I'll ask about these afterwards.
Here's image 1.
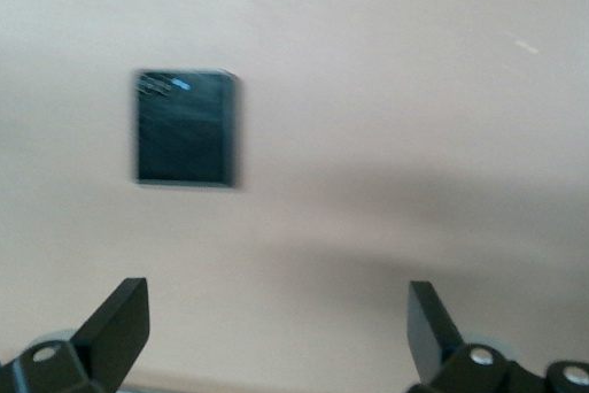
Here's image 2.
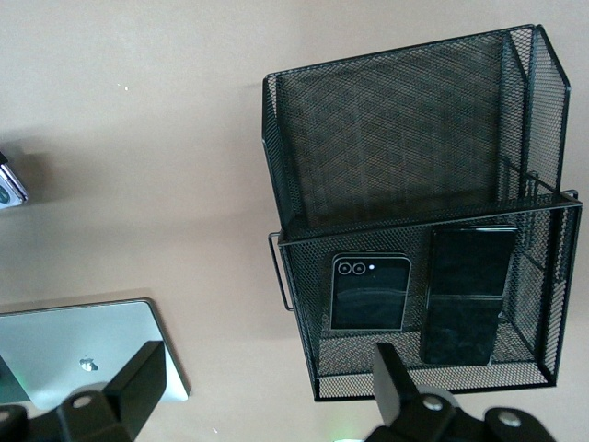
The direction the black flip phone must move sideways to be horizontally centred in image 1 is right.
